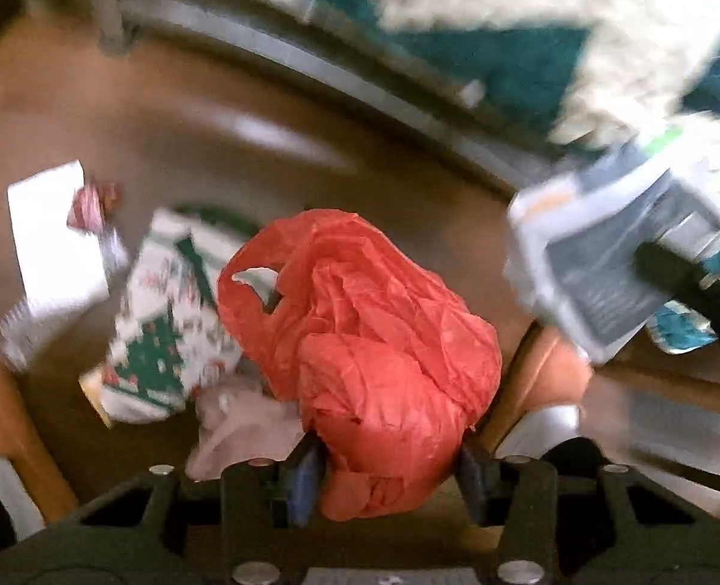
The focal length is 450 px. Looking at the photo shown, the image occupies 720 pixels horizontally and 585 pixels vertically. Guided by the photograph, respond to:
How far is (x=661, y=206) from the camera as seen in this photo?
17.6 centimetres

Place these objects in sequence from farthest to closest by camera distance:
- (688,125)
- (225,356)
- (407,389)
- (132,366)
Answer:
(225,356) → (132,366) → (688,125) → (407,389)

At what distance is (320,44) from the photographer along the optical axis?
0.340 metres

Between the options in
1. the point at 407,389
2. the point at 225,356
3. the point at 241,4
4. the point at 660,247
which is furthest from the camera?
the point at 225,356

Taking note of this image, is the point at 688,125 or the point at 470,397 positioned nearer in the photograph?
the point at 470,397

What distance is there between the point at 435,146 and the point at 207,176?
22.9cm

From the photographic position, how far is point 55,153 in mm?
360

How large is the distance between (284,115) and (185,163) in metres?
0.114

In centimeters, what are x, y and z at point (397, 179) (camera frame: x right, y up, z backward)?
(4.2, 12.8, -49.9)

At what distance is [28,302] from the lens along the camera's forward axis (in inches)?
14.03

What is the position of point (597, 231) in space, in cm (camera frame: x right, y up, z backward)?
(10.6, 2.9, -18.2)

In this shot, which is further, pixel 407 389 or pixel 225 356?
pixel 225 356

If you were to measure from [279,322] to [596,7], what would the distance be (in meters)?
0.198

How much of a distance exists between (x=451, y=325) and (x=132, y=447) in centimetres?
39.3

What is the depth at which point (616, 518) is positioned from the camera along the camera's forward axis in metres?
0.063

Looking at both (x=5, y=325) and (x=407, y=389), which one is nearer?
(x=407, y=389)

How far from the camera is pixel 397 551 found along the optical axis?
0.528 metres

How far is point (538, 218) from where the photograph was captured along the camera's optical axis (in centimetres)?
18.7

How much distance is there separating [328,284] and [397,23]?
0.173 meters

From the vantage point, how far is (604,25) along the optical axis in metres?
0.165

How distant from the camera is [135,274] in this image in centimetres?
35.2

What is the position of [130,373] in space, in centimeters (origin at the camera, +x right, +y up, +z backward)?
(-19.6, -6.5, -34.5)

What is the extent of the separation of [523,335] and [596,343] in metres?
0.382
